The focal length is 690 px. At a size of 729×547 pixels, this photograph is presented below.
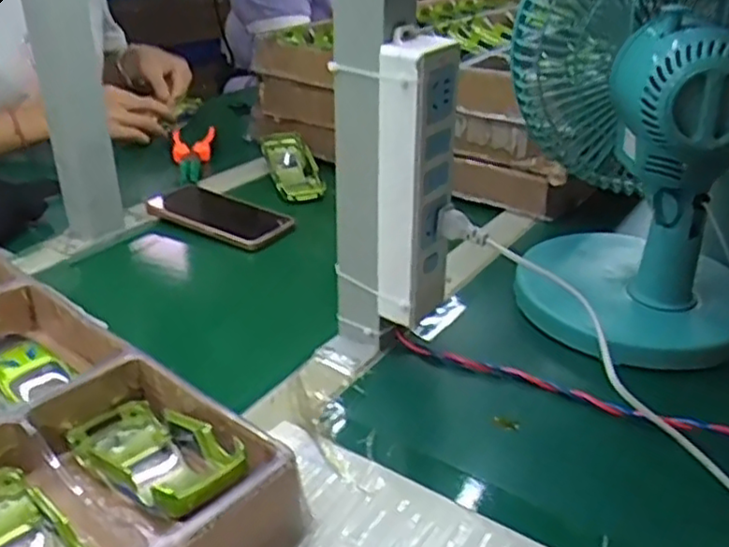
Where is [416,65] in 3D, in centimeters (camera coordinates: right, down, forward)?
(3.1, -12.4, 40.9)

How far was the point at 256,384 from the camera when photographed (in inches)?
33.60

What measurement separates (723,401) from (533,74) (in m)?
0.297

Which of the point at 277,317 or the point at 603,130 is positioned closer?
the point at 603,130

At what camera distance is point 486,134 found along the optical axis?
766 millimetres

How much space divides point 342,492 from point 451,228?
0.189m

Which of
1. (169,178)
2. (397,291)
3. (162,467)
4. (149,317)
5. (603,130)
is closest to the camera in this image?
(162,467)

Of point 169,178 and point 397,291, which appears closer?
point 397,291

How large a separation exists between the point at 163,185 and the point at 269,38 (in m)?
0.250

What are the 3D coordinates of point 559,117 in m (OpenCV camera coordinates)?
(0.177, -0.142, 0.621)

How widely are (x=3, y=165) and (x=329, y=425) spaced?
77.4 centimetres

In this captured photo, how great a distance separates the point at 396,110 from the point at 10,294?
0.331 meters

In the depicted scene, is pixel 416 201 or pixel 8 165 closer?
pixel 416 201

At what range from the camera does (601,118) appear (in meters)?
0.577

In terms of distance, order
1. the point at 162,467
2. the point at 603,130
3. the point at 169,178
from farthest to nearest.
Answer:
the point at 169,178 → the point at 603,130 → the point at 162,467

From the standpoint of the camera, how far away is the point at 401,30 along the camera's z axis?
16.96 inches

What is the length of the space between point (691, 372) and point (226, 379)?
53.4cm

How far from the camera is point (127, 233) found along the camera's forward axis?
0.725 meters

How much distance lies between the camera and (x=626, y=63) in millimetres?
495

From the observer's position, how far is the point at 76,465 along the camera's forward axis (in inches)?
16.54

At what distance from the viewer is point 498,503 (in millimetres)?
409

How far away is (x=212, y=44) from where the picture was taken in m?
1.986

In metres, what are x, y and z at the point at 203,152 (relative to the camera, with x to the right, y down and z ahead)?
(-0.215, -0.162, 0.928)
